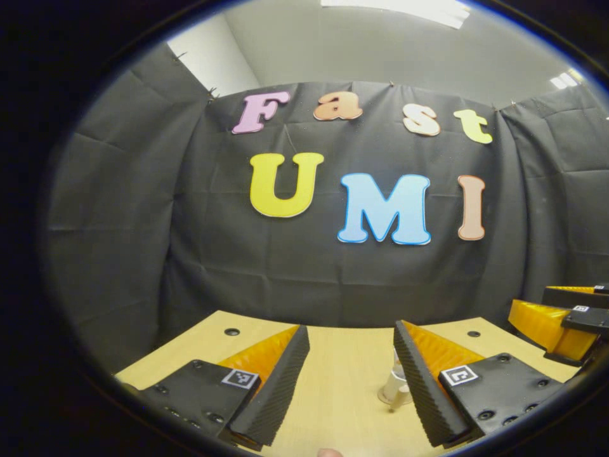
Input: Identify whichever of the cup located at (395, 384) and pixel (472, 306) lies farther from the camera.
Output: pixel (472, 306)
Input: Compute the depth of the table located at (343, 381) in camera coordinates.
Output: about 0.356 metres
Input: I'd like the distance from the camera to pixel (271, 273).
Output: about 0.780 metres
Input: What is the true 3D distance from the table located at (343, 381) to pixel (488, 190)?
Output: about 0.951 metres
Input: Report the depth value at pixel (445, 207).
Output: about 0.650 metres
